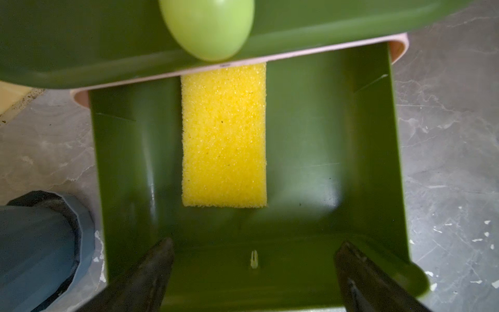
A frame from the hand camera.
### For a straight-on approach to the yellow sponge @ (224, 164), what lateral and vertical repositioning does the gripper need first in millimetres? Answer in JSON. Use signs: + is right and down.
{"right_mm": -21, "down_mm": -18}

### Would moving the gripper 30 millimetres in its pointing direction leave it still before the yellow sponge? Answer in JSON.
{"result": true}

